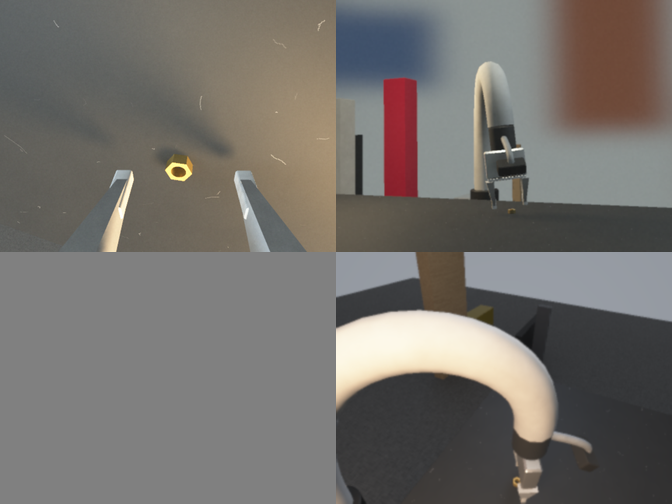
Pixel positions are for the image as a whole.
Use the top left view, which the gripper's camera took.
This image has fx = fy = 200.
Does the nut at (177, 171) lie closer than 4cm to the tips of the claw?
yes
